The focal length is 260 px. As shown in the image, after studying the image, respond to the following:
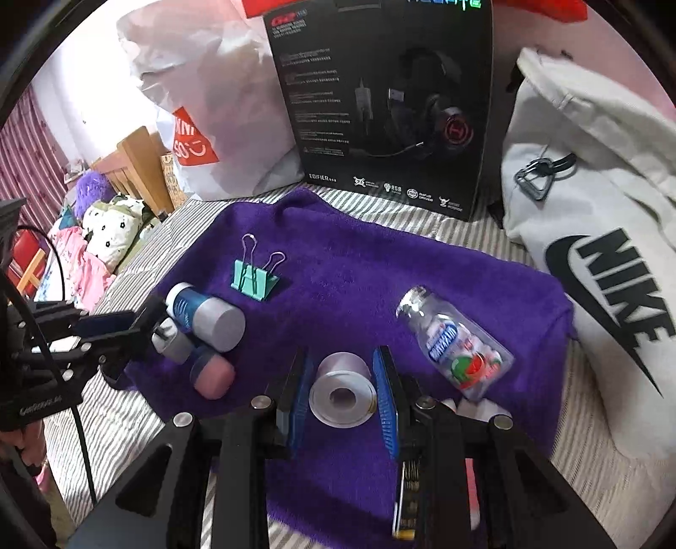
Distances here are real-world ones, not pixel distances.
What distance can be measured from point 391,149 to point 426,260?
120mm

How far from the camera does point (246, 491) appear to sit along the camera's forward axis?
0.139 ft

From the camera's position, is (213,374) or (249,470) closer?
(249,470)

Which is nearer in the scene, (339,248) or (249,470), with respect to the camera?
(249,470)

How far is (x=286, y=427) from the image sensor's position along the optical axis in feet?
0.230

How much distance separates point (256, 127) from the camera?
0.241m

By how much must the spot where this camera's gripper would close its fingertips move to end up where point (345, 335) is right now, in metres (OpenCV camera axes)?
(0.000, -0.001, 0.057)

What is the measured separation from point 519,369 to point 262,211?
0.847 feet

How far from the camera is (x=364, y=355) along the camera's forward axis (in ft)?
0.575

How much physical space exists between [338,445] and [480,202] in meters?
0.285

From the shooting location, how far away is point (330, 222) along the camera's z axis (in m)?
0.217

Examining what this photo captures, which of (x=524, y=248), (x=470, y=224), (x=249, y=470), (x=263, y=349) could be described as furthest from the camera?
(x=470, y=224)

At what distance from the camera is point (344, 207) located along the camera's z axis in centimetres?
28.3

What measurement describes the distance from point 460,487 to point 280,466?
135 mm

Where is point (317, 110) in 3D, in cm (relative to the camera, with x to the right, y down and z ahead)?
(-2.7, -18.2, 22.3)

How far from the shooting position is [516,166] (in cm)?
16.9

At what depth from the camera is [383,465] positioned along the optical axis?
0.130 meters

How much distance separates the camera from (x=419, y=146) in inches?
8.15

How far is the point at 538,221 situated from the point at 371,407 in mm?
187

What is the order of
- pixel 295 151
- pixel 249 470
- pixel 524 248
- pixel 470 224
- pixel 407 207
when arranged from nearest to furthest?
pixel 249 470 < pixel 524 248 < pixel 470 224 < pixel 407 207 < pixel 295 151

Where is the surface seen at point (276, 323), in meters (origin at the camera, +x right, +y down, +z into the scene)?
(-0.053, 0.029, 0.200)

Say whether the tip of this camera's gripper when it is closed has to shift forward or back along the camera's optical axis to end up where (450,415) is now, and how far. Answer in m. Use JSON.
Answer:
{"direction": "back", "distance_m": 0.059}

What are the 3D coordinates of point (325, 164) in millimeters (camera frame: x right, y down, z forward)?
(-21, -144, 280)

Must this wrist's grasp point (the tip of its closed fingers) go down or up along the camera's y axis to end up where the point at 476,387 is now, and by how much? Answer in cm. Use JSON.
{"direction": "down", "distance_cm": 2.3}

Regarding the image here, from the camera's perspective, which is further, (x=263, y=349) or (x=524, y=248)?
(x=524, y=248)

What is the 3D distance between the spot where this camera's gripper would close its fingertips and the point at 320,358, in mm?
54

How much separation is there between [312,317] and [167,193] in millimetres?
805
